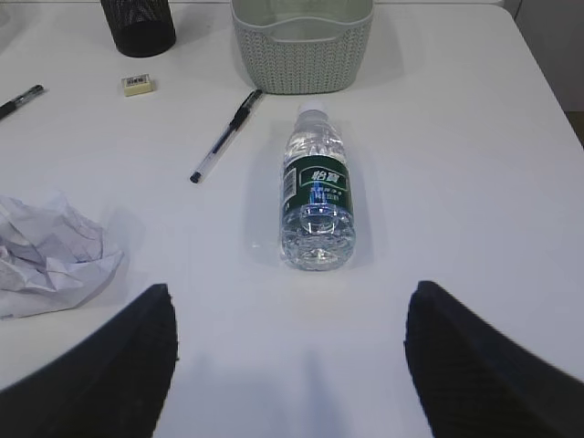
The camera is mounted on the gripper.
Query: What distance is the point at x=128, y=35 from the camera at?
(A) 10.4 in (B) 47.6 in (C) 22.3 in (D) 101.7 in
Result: C
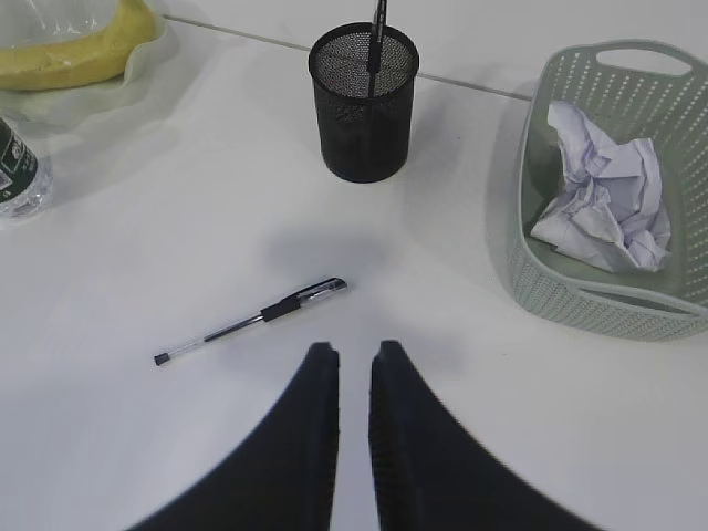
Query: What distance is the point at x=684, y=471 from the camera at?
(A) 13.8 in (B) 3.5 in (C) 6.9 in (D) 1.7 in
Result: A
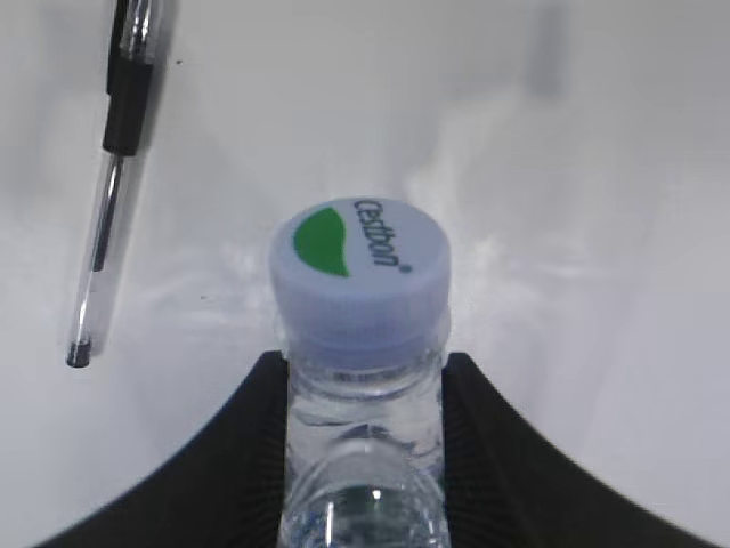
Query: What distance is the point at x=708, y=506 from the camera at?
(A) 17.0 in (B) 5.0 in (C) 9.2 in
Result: C
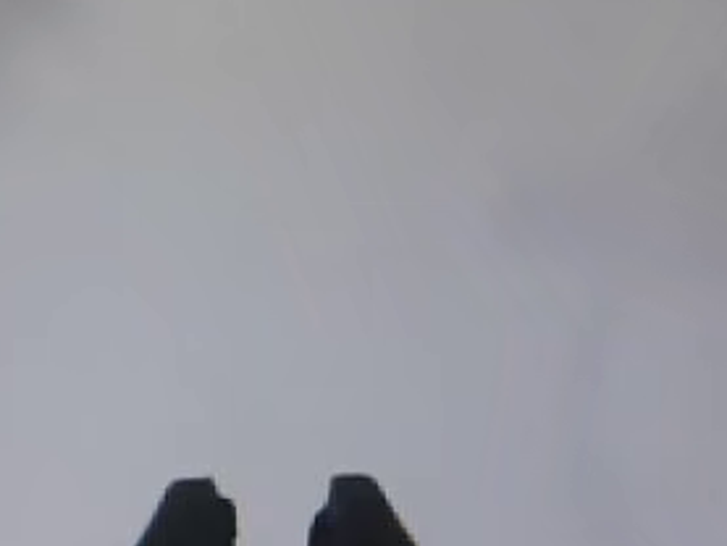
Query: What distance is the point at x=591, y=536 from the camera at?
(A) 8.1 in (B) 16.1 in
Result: B
